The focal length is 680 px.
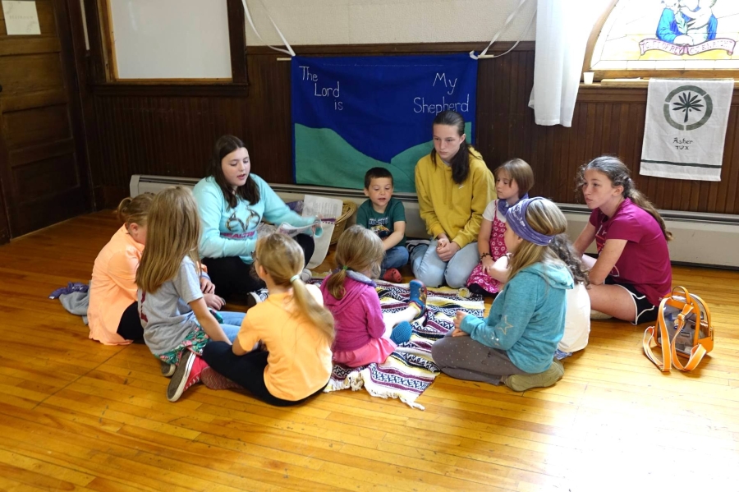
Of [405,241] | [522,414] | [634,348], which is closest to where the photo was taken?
[522,414]

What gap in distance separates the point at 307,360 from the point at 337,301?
284 millimetres

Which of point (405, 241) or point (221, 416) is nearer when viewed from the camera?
point (221, 416)

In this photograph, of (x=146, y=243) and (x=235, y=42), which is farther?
(x=235, y=42)

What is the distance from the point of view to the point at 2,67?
424 cm

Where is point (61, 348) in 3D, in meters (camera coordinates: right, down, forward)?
(-1.34, 0.45, 2.95)

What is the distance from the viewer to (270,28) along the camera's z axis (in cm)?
426

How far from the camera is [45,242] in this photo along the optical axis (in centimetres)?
436

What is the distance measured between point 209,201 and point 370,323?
1.14 m

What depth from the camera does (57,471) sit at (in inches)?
83.8

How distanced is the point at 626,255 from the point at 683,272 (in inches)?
32.8

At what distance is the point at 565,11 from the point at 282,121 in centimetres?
189

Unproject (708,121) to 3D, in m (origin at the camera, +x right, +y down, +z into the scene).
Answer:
(1.76, -0.64, 3.51)

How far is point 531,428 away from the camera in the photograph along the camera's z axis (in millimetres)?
2289

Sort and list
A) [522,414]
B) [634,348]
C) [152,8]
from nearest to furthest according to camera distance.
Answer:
[522,414]
[634,348]
[152,8]

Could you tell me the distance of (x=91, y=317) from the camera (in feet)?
9.95

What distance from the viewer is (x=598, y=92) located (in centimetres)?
369

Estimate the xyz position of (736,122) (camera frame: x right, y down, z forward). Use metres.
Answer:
(1.90, -0.64, 3.49)

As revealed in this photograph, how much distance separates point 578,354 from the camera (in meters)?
2.80

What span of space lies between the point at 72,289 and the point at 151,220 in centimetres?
125

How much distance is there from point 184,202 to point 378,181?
137 centimetres

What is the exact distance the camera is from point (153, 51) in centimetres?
468

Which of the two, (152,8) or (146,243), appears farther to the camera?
(152,8)
